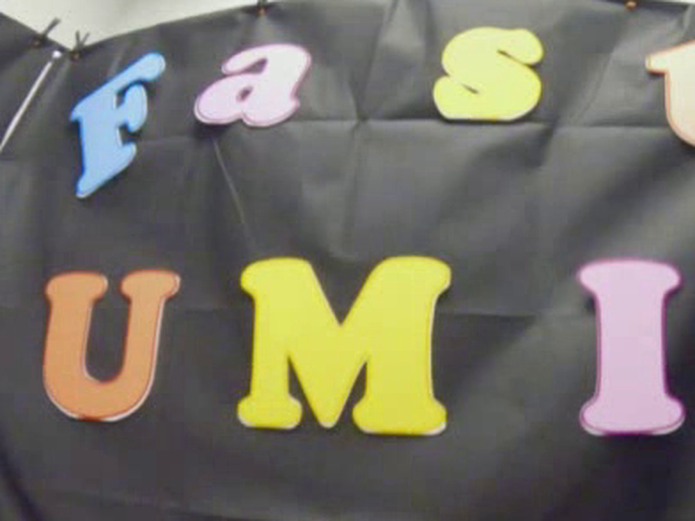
1. Okay, the point at (367, 69) versus the point at (371, 307): which one's closer to the camera?
From the camera's viewpoint, the closer of the point at (367, 69) and the point at (371, 307) is the point at (371, 307).
2. What depth would a depth sensor at the camera report for the point at (311, 263)? (Unit: mm) A rough figure will do.
The distance between the lens and the point at (311, 263) is 983 millimeters.
3. Find the depth of the point at (265, 376). (Unit: mm) A rough figure will do.
Relative to the camera, the point at (265, 376) sits at a depth of 954 millimeters.
